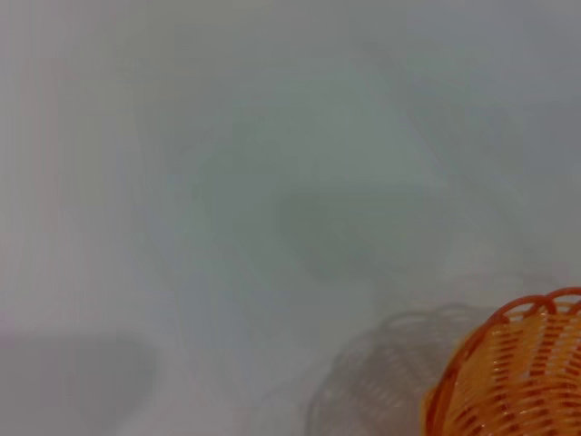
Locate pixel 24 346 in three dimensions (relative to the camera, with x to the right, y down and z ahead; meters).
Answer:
(-0.097, 0.047, 0.209)

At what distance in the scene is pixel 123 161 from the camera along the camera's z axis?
0.262 m

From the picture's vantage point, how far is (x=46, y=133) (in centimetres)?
25.5

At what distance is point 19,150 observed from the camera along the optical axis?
24.7cm

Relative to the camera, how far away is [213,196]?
0.880 ft

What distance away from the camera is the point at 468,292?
0.957ft

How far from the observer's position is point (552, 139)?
0.378 meters

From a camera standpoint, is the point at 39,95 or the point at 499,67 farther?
the point at 499,67

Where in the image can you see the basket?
[522,382]

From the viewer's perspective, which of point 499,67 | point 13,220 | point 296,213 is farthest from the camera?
point 499,67

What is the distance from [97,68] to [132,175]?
0.214 ft

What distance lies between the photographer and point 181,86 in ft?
0.966

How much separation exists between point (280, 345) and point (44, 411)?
0.095 metres

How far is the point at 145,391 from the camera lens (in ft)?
0.709

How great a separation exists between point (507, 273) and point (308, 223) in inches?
4.60

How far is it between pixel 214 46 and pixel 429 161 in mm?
142

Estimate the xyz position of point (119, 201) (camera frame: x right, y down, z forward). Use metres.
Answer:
(-0.075, -0.009, 0.251)
